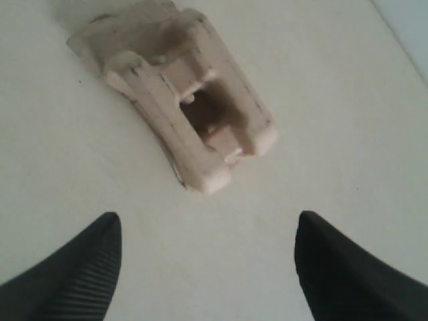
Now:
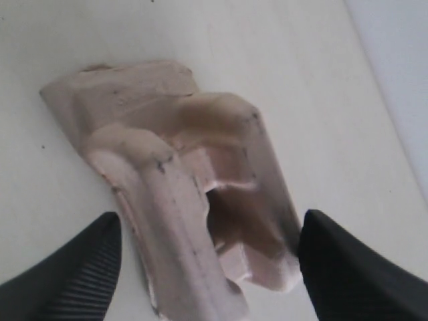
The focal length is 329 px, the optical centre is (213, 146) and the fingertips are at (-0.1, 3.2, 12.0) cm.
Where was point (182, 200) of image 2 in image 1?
[155, 92]
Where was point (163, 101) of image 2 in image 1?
[150, 29]
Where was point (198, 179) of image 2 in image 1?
[165, 76]
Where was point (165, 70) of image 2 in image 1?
[148, 5]
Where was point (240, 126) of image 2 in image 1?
[190, 30]
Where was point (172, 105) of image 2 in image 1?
[157, 30]
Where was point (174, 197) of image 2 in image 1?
[148, 90]
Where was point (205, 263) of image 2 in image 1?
[182, 132]
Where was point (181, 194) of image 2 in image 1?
[153, 88]
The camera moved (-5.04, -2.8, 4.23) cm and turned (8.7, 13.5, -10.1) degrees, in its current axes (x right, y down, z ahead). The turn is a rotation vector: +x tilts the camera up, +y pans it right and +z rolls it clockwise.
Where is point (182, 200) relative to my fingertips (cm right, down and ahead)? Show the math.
Match in image 1: (155, 92)
Lens distortion: small
Without the rotation = (155, 92) rotated by (-8.7, -13.5, 10.1) degrees = (79, 124)
Parallax in x = 79 − 182 = -103 px
Pixels from centre = 79 − 213 = -134 px
Depth = (focal length × move right − pixels from centre × move ahead) / parallax = (329 × (-5.04) − (-134) × 4.23) / (-103) = (-1658.16 − (-566.82)) / (-103) = -1091.34 / (-103) = 10.6 cm
Right of the camera = (x − centre x) × depth / focal length = (182 − 213) × 10.6 / 329 = -1.0 cm
Down from the camera = (y − centre y) × depth / focal length = (200 − 146) × 10.6 / 329 = 1.7 cm
Offset = (right, down, depth) − fingertips = (-1.0, 1.7, 10.6) − (-0.1, 3.2, 12.0) = (-0.9, -1.5, -1.4) cm
Is that point where the fingertips would close? no
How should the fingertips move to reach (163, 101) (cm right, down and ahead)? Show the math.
Match in image 1: (150, 29)
Lens distortion: small
Without the rotation = (150, 29) rotated by (-8.7, -13.5, 10.1) degrees = (88, 61)
Parallax in x = 88 − 163 = -75 px
Pixels from centre = 88 − 213 = -125 px
Depth = (focal length × move right − pixels from centre × move ahead) / parallax = (329 × (-5.04) − (-125) × 4.23) / (-75) = (-1658.16 − (-528.75)) / (-75) = -1129.41 / (-75) = 15.1 cm
Right of the camera = (x − centre x) × depth / focal length = (163 − 213) × 15.1 / 329 = -2.3 cm
Down from the camera = (y − centre y) × depth / focal length = (101 − 146) × 15.1 / 329 = -2.1 cm
Offset = (right, down, depth) − fingertips = (-2.3, -2.1, 15.1) − (-0.1, 3.2, 12.0) = (-2.2, -5.3, 3.1) cm
Is that point where the fingertips would close? no
